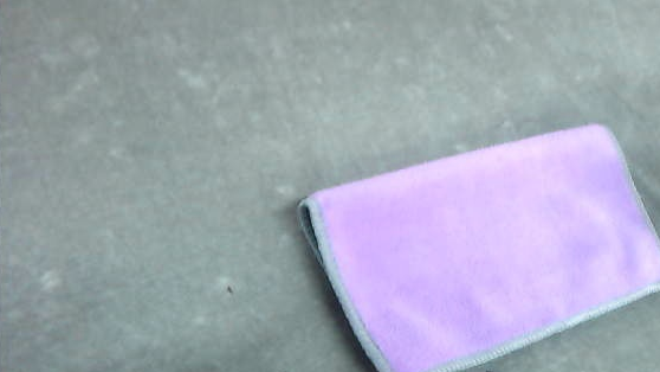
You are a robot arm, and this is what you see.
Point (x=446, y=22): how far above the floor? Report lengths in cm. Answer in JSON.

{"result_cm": 0.0}

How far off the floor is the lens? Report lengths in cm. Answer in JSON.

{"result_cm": 27.0}

